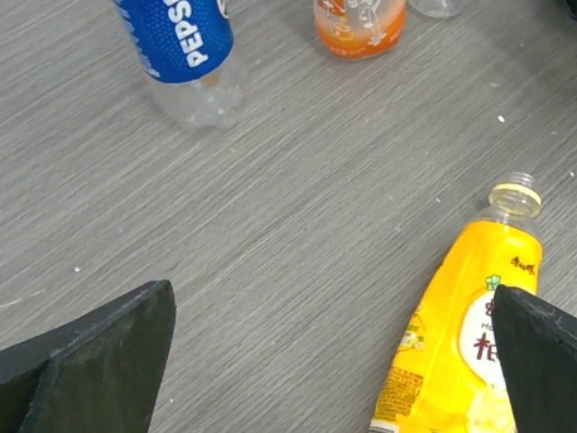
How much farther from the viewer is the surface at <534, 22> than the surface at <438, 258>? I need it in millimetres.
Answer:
About 64 mm.
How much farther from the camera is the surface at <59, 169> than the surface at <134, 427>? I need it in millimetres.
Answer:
About 273 mm.
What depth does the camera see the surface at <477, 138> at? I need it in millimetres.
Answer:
About 374 mm.
